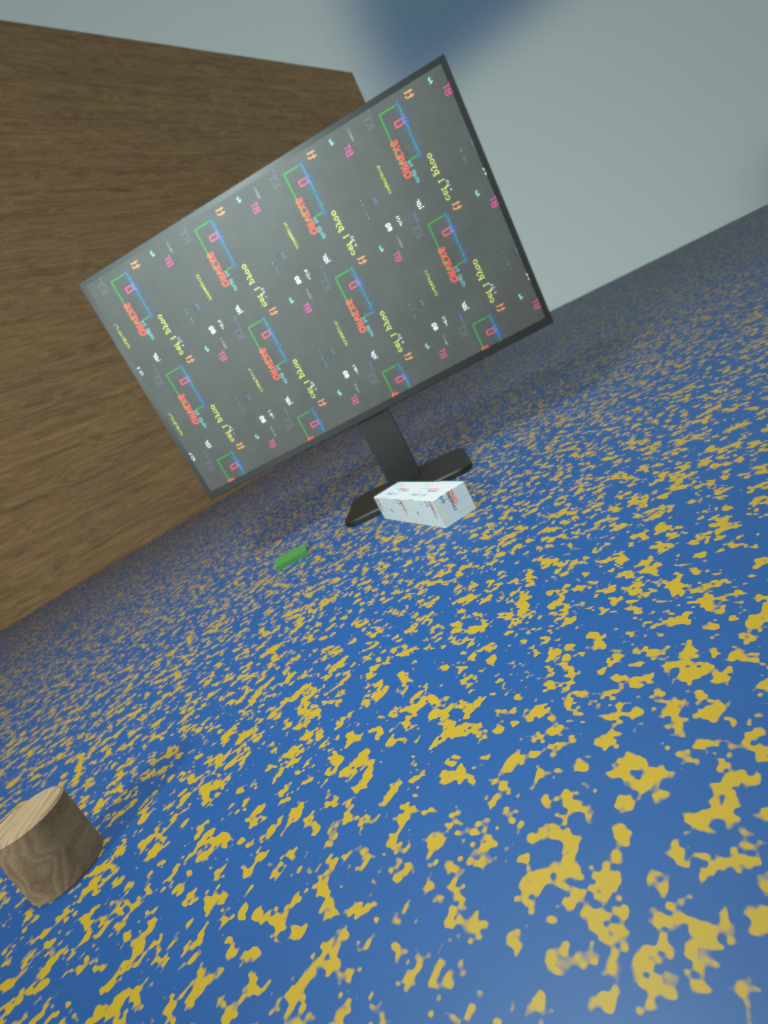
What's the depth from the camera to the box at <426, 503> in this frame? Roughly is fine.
61 centimeters
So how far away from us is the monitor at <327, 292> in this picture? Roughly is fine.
80 centimeters
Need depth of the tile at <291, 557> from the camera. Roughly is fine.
80 centimeters
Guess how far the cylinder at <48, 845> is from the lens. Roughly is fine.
32 centimeters
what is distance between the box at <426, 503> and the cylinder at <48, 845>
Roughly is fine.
44 centimeters
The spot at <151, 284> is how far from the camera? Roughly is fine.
81 centimeters
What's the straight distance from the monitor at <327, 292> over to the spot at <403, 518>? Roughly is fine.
37 centimeters
